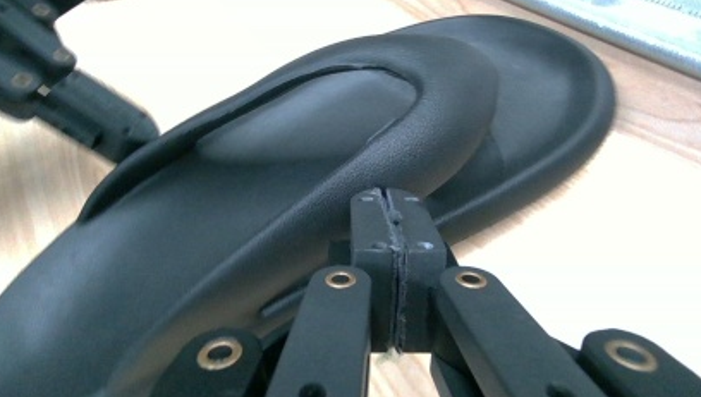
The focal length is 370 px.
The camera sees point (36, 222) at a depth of 8.4 inches.
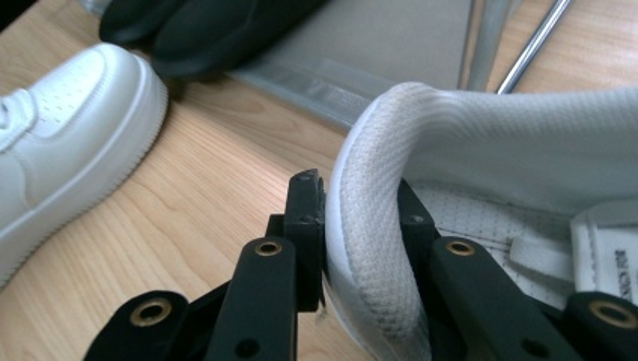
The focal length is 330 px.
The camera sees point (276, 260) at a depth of 2.7 inches.
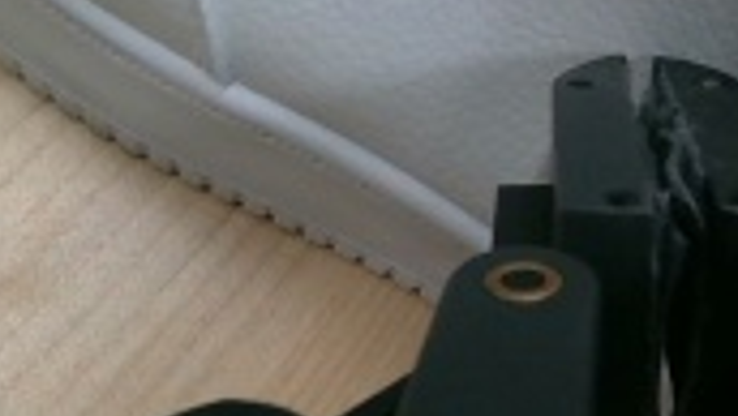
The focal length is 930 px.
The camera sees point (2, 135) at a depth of 5.7 inches.
